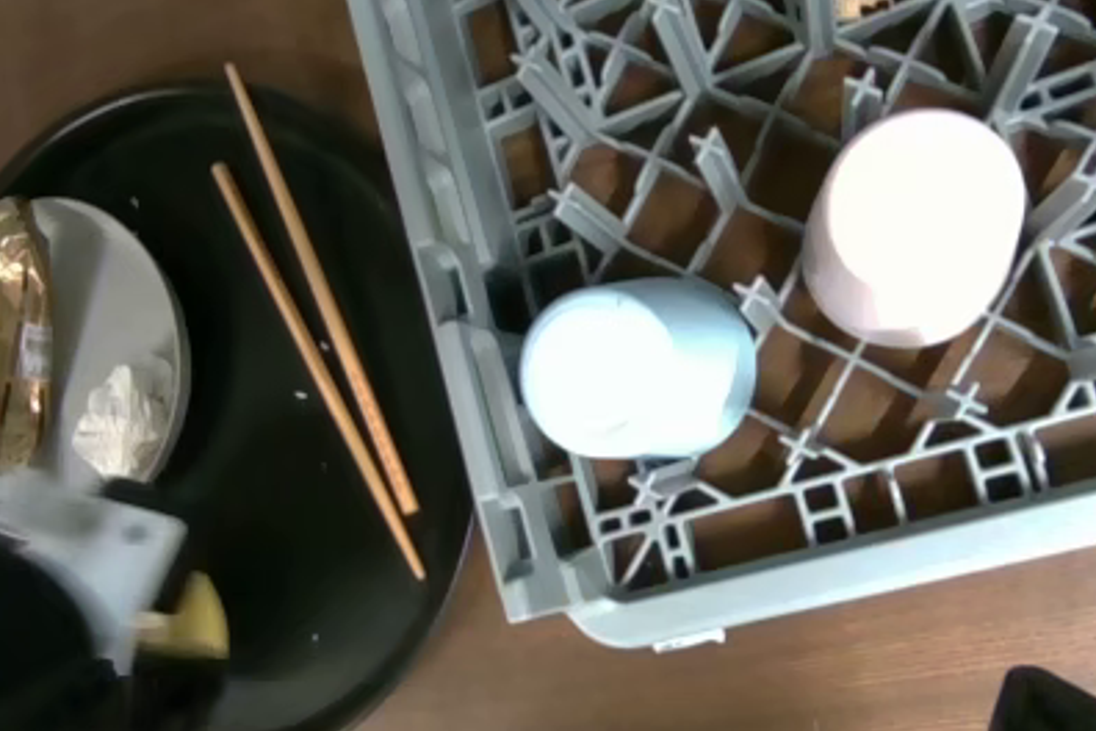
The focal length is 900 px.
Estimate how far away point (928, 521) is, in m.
0.35
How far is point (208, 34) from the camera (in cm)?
49.0
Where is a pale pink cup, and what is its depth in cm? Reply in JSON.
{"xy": [914, 220], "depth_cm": 27.1}
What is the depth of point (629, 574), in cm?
38.8
